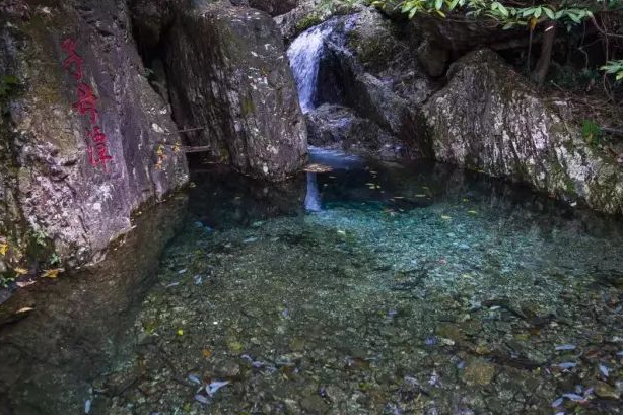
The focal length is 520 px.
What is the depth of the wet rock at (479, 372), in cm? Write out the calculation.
Edges: (463, 372), (495, 372)
Actual size ≈ 28.1 cm
Apparent size = 495 - 463 = 32 px
Distance = focal length * actual size / apparent size = 520 * 28.1 / 32 = 456.6 cm
